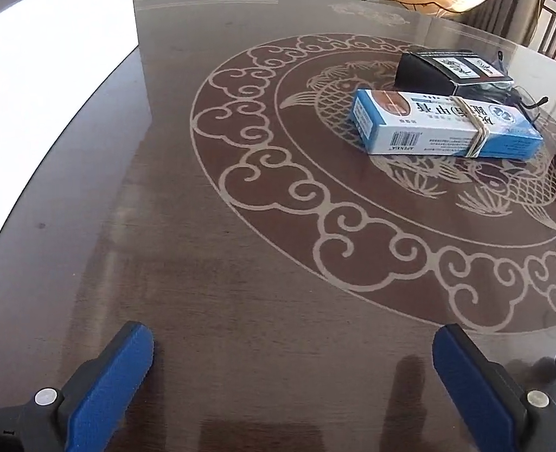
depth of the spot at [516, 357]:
11.1 cm
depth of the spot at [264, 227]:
14.9 cm
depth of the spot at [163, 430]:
9.4 cm
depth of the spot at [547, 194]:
17.9 cm
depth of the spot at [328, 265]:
13.8 cm
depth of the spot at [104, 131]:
19.2 cm
